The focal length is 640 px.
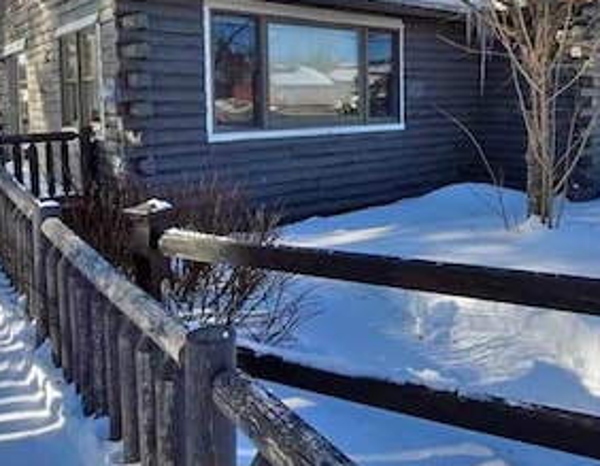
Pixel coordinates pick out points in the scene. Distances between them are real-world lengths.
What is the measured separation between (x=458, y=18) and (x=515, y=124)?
1873mm

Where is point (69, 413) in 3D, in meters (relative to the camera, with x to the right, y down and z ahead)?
(-1.07, 0.82, 3.09)

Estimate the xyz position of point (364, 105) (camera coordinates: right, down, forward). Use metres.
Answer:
(0.87, -1.75, 8.65)

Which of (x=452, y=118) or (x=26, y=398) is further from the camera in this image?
(x=452, y=118)

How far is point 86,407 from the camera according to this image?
303cm

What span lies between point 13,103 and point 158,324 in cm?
1114

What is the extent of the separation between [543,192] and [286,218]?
2933 millimetres

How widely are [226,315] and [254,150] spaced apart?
3.63 meters

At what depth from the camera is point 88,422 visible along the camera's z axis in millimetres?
2940

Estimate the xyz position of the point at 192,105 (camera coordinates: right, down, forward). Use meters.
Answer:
(-1.19, -1.41, 6.92)

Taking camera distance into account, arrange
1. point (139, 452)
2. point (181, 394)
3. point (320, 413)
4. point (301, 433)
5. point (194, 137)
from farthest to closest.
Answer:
point (194, 137), point (320, 413), point (139, 452), point (181, 394), point (301, 433)

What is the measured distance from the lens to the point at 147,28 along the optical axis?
635 centimetres

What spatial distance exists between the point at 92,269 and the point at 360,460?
4.43 feet

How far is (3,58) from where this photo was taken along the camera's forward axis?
465 inches

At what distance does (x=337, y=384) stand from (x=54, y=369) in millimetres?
1527

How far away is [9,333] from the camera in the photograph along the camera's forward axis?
416 centimetres

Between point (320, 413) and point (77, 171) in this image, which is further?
point (77, 171)

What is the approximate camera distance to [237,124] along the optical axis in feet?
24.4

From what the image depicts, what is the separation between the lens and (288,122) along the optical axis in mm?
7841

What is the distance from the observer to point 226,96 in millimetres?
7274

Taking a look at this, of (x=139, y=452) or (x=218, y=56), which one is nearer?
(x=139, y=452)

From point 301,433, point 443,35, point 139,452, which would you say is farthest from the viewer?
point 443,35

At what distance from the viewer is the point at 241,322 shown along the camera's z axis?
14.4 feet
